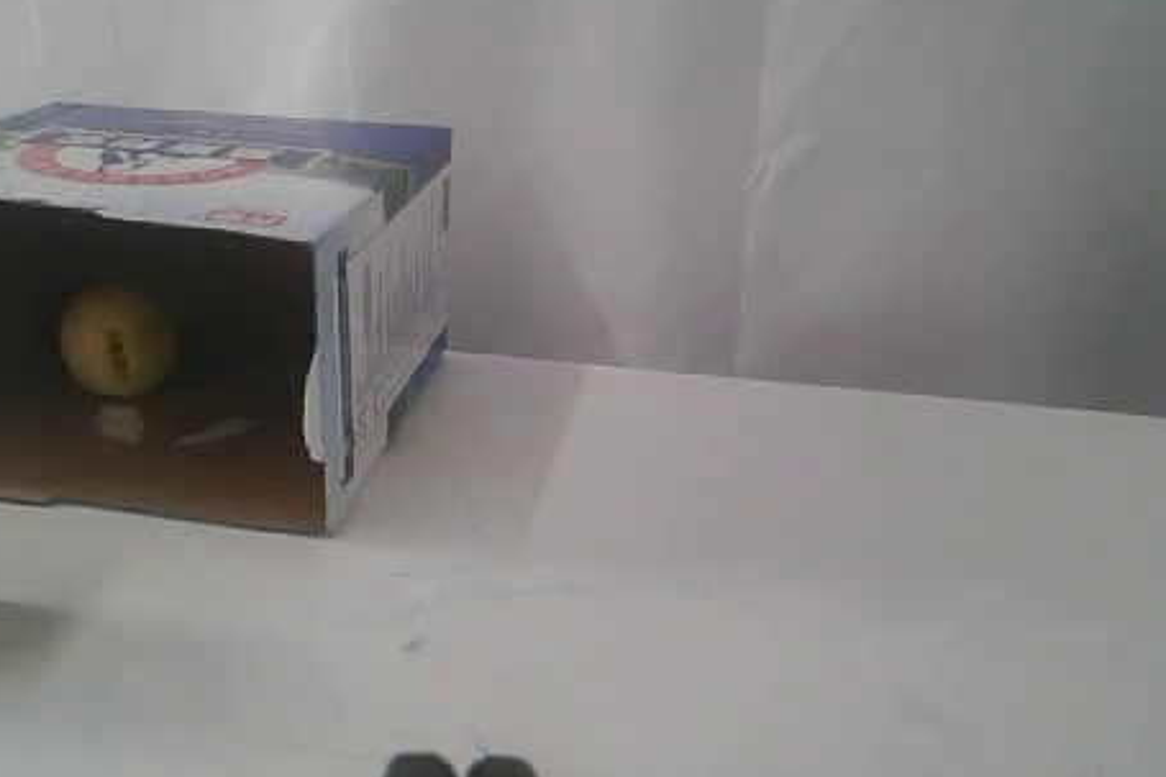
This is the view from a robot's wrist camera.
Query: How broad is the yellow tennis ball?
a) 11.3 cm b) 5.8 cm
Result: b
